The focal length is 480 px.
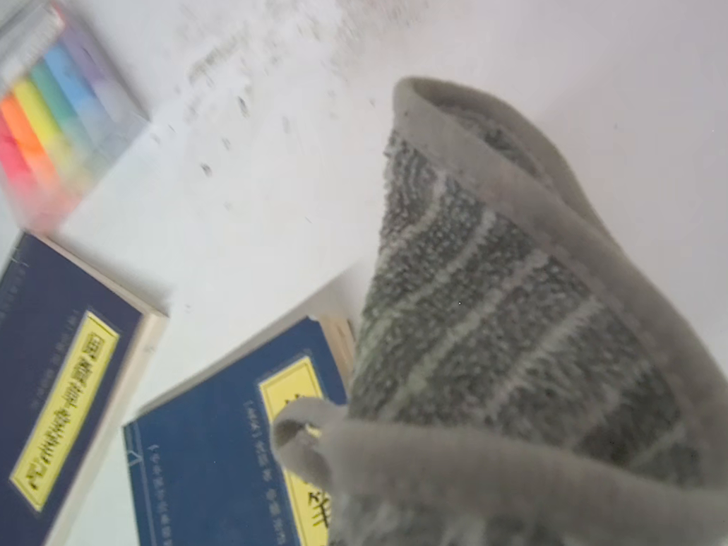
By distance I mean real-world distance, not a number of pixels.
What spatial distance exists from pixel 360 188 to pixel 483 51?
0.289ft

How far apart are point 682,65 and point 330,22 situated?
183mm

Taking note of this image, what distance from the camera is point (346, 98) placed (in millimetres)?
255

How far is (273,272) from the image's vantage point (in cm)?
24.9

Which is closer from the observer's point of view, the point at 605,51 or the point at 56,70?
the point at 605,51

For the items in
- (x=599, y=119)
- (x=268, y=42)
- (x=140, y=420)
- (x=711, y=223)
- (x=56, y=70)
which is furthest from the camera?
(x=56, y=70)

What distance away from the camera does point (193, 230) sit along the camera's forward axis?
0.28 metres

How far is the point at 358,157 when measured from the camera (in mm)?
243

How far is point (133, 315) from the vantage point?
26.6 cm

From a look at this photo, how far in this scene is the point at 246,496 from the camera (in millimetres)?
222

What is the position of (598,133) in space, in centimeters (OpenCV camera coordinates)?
(10.4, -5.8, 19.6)

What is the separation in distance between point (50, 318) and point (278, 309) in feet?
0.47

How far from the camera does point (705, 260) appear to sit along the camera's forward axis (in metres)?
0.17

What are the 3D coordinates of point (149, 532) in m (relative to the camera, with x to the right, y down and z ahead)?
(-0.097, 0.112, 0.241)

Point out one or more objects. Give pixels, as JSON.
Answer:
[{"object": "gray cloth", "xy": [524, 389]}]

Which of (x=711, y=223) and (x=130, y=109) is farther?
(x=130, y=109)

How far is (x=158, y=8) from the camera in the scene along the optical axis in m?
0.33

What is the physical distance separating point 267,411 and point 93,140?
193 mm
